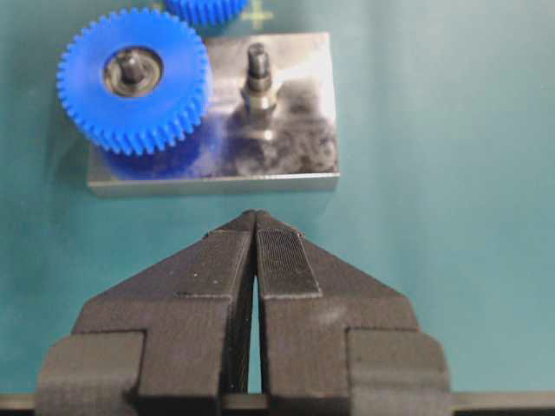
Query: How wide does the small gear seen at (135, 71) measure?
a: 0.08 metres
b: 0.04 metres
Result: a
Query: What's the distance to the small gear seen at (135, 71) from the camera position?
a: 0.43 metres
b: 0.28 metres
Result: b
